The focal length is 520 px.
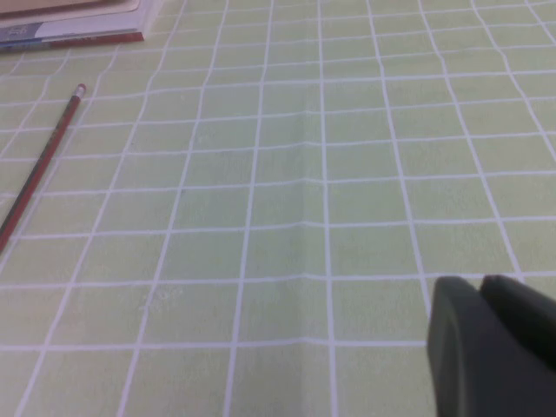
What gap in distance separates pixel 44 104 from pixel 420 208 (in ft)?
1.047

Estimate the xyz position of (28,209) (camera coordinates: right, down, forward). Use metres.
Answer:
(-0.158, -0.003, 0.344)

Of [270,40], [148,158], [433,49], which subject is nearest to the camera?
[148,158]

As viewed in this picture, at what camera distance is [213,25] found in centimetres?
51.9

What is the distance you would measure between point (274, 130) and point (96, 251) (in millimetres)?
152

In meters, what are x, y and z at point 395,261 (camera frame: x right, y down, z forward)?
(0.067, 0.026, 0.283)

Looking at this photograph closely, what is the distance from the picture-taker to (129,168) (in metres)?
0.367

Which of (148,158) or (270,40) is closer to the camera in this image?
(148,158)

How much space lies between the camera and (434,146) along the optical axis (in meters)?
0.351

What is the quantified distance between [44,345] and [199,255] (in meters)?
0.091

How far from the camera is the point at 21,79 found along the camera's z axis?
479mm

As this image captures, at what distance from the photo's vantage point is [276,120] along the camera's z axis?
1.284 feet

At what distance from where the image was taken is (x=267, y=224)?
0.313m

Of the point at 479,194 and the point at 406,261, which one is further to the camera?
the point at 479,194

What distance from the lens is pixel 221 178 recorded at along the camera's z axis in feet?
1.144

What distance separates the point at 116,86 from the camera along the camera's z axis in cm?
45.2

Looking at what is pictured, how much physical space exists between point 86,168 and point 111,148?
26 millimetres

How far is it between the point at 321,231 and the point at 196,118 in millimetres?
156

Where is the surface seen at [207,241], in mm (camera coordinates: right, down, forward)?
(-37, 16, 308)

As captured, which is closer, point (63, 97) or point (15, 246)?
point (15, 246)

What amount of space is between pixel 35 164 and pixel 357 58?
0.882 ft

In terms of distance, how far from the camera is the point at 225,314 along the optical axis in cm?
26.9

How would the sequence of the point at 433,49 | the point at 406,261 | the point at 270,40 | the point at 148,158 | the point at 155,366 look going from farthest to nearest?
the point at 270,40 → the point at 433,49 → the point at 148,158 → the point at 406,261 → the point at 155,366
